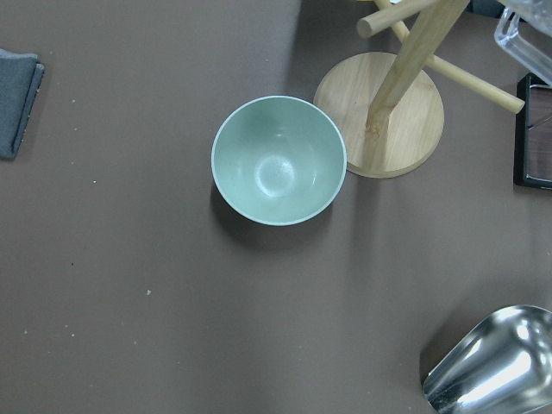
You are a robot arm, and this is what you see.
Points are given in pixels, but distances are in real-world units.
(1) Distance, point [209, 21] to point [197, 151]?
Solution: 16.5cm
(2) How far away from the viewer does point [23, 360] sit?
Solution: 41.0cm
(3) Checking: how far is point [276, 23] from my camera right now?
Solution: 48.5cm
